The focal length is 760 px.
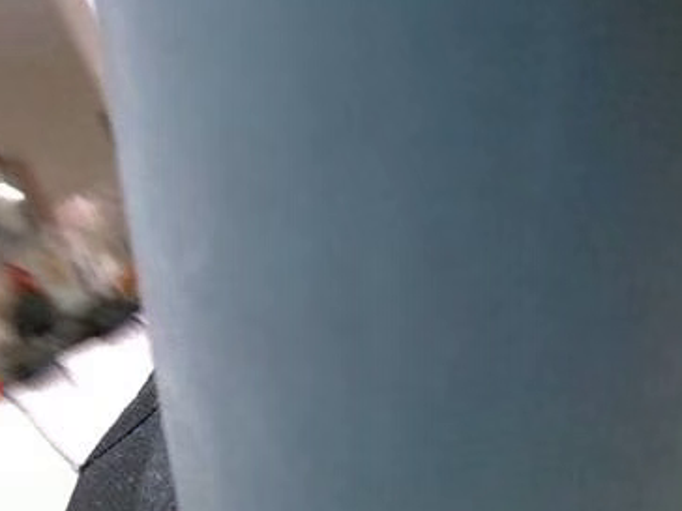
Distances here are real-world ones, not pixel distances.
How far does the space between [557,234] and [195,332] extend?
27mm

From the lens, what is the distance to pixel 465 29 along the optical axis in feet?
0.144

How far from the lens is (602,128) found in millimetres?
47

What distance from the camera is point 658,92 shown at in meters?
0.046

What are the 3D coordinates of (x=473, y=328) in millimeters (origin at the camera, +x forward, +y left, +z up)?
(50, -9, -5)

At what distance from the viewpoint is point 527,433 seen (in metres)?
0.052

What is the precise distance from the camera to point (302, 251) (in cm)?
5.0

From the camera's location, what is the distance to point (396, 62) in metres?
0.045

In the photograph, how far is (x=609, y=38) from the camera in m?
0.045

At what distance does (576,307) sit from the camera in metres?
0.050

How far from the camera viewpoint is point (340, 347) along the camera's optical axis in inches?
2.02

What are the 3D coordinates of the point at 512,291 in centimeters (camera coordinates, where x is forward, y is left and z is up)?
(4.9, -1.1, -0.2)

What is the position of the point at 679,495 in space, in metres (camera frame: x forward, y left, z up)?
(0.059, -0.025, -0.018)

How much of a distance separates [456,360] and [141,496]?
39 millimetres

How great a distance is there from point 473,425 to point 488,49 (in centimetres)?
2.4

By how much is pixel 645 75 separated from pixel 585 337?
0.017 metres
